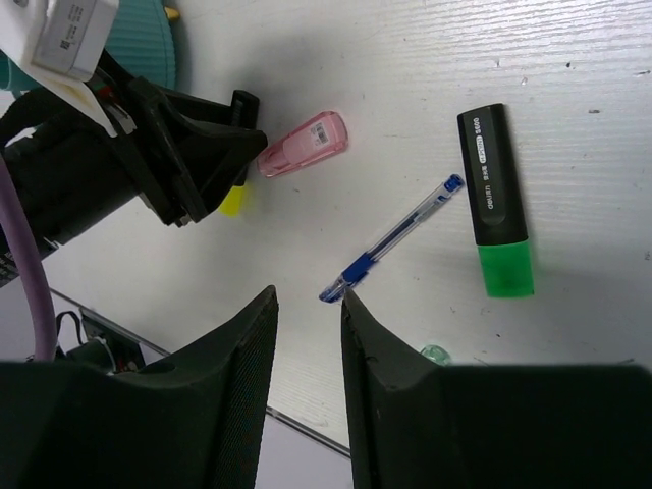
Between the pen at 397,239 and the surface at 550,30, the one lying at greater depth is the pen at 397,239.
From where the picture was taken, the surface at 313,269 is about 33.0 centimeters away.
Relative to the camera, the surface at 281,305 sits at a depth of 36.9 centimeters.
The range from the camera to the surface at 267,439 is 46.0 centimeters.
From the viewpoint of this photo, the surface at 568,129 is 19.2 centimeters away.
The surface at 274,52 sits 28.2 centimeters from the camera.
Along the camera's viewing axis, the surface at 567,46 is 18.2 centimeters out.
